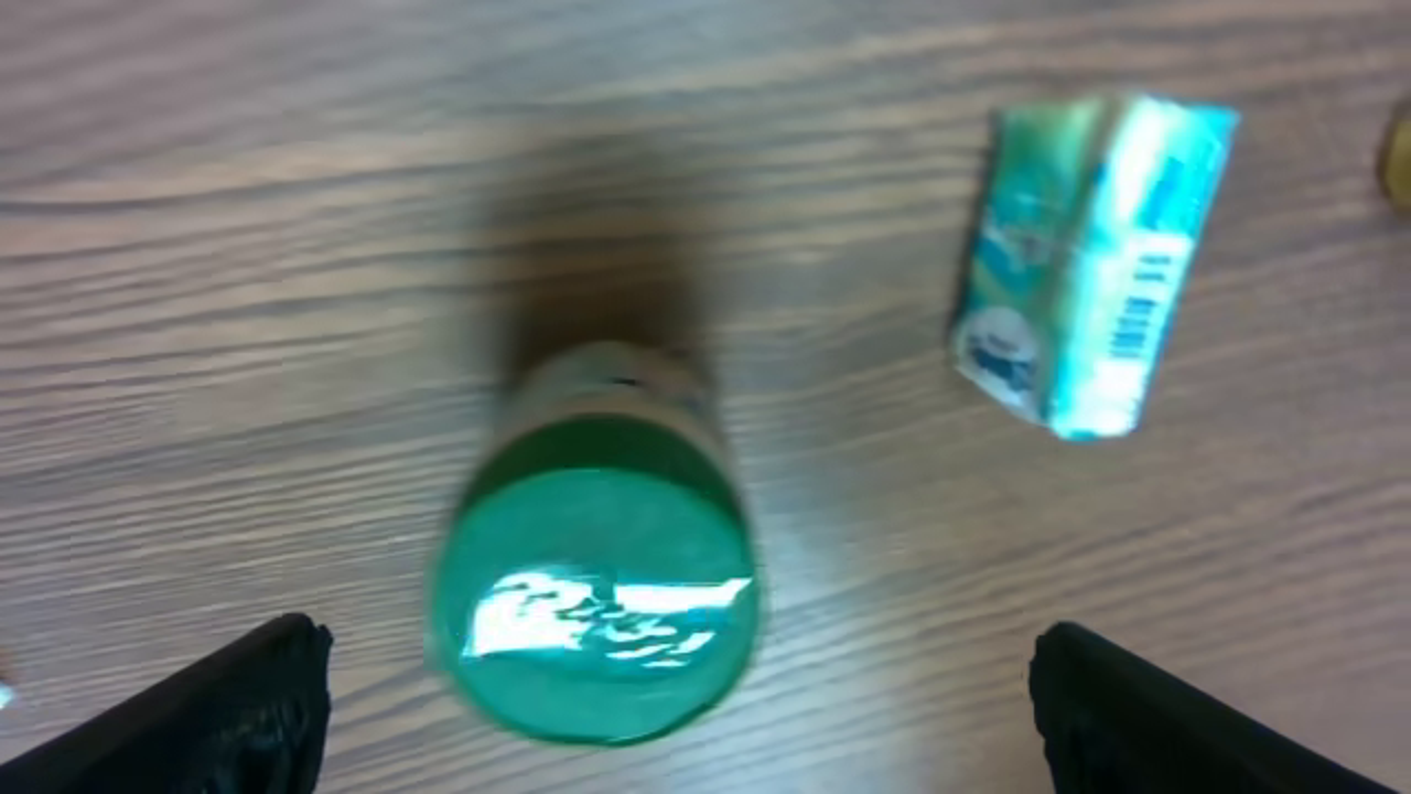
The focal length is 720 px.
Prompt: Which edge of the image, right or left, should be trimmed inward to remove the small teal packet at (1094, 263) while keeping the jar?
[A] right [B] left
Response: A

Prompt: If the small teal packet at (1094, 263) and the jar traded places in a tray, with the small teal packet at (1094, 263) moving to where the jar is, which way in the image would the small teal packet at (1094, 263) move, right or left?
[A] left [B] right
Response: A

